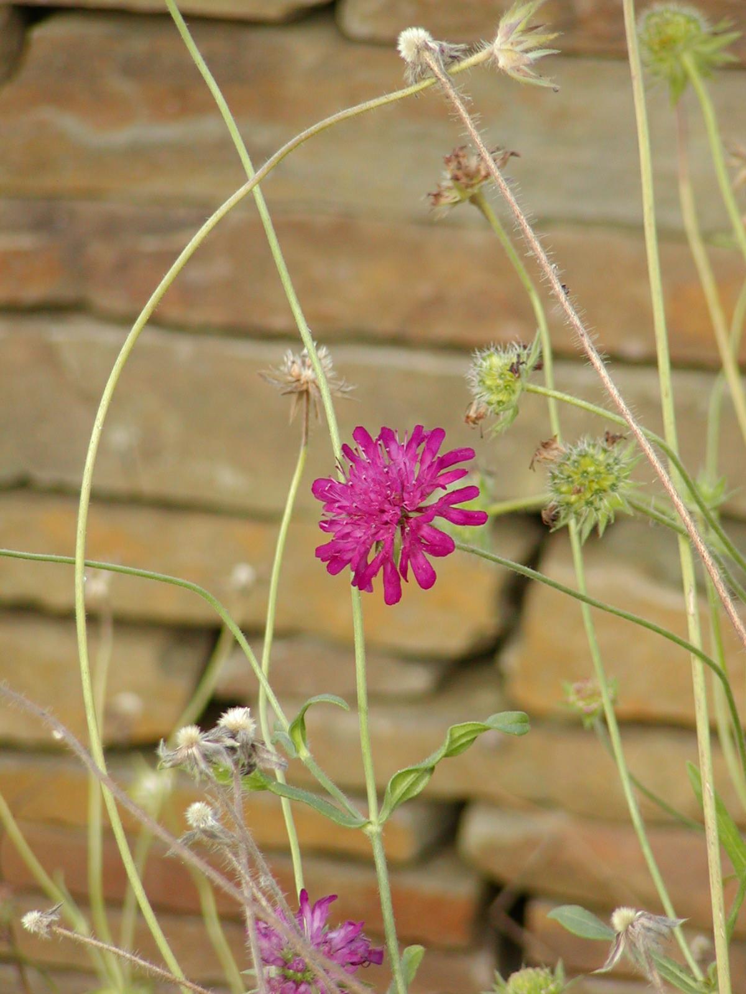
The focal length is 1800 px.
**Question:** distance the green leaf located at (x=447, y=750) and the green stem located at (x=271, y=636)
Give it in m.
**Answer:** About 0.055 meters, straight-line.

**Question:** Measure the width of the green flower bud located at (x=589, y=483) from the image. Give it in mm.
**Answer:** About 21 millimeters across.

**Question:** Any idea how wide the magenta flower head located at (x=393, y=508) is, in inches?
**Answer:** Best guess: 1.4 inches.

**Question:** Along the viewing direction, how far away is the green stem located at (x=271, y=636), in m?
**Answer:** Its depth is about 0.389 meters.

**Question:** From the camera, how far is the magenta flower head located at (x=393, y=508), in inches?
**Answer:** It's 14.0 inches away.

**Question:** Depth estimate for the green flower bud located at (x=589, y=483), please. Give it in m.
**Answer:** Looks like 0.364 meters.

